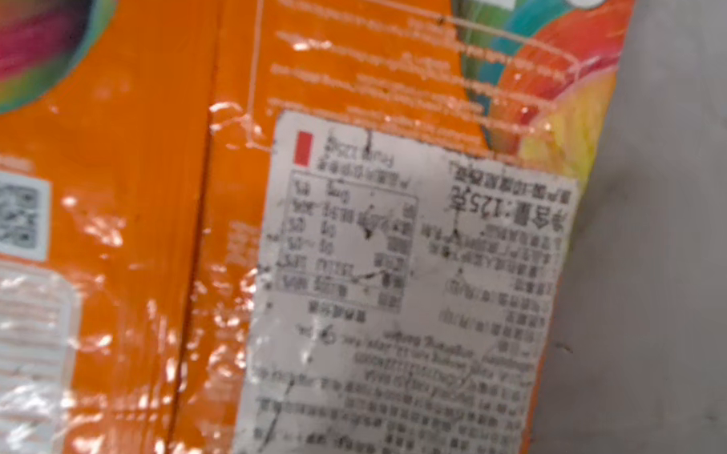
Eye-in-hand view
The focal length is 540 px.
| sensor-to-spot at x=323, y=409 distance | 92 mm. |
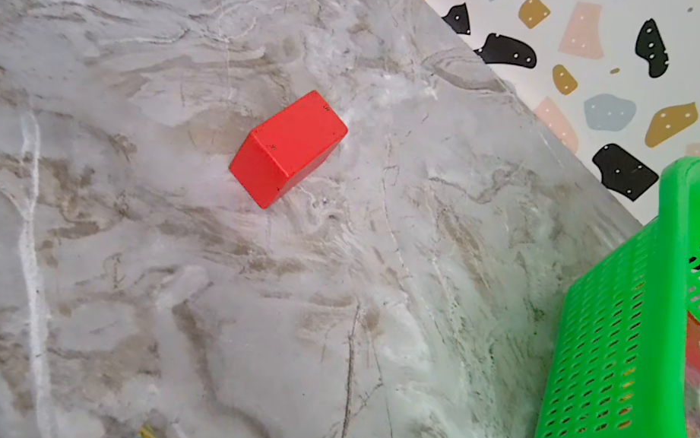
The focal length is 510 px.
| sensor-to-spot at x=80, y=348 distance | 176 mm. |
